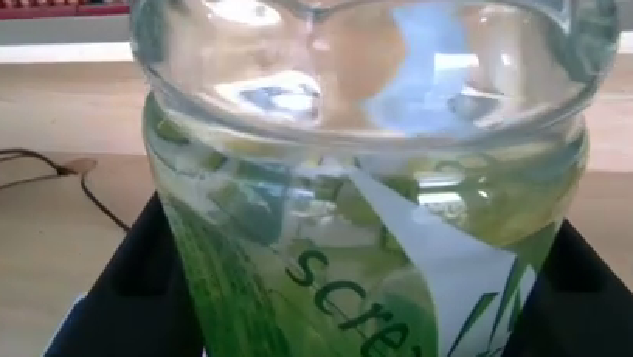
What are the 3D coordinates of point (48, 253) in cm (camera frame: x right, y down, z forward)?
(-23.1, 6.5, 43.4)

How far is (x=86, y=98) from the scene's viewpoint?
1.867 ft

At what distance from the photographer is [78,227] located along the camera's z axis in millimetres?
468

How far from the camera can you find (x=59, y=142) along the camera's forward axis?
0.612m

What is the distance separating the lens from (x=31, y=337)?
0.348 m

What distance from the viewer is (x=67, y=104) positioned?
57.9 centimetres

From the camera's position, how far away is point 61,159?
0.600 meters

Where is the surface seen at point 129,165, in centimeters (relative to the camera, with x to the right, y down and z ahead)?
(-21.3, -1.5, 57.3)

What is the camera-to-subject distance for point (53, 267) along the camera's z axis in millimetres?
415

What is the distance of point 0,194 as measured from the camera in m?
0.525

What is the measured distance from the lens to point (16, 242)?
0.450m
